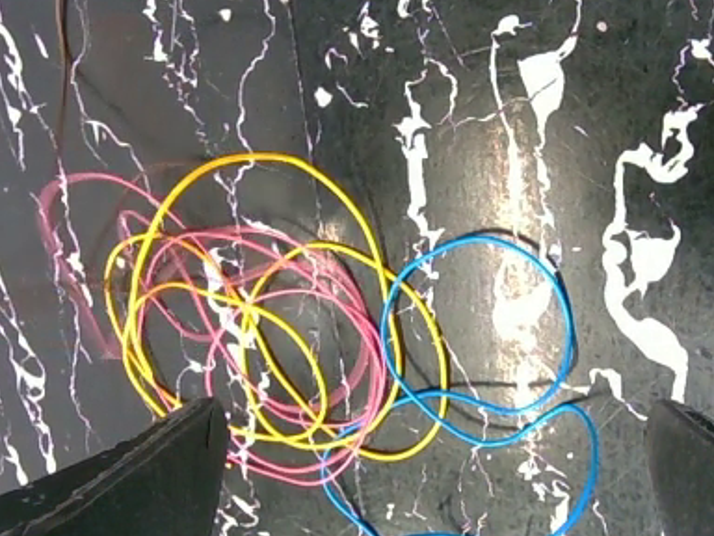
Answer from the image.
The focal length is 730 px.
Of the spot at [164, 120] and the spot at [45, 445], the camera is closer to the spot at [164, 120].
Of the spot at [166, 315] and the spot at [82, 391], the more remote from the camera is the spot at [82, 391].
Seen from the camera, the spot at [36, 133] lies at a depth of 34.9 centimetres.
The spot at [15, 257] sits 38.3 centimetres from the camera.
